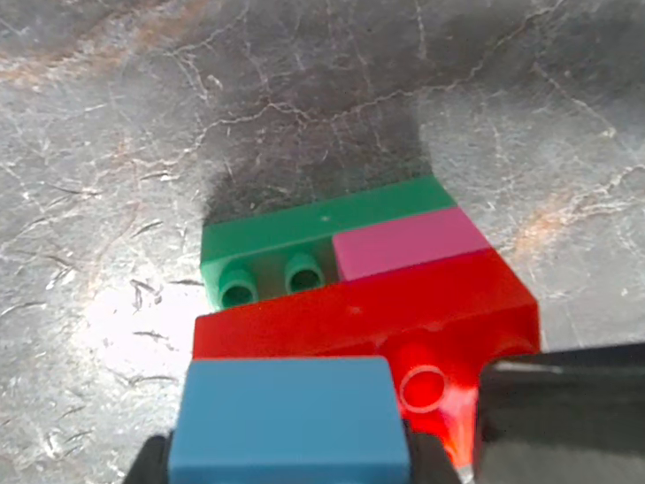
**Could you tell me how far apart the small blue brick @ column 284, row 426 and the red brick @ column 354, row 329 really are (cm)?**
3.4 cm

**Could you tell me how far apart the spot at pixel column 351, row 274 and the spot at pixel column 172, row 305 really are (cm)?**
5.8 cm

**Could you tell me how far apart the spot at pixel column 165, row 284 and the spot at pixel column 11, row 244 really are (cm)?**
4.0 cm

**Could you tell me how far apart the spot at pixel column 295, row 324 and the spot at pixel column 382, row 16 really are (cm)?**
7.1 cm

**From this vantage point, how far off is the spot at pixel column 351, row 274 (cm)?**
13.2 cm

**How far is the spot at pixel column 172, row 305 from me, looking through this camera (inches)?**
6.4 in

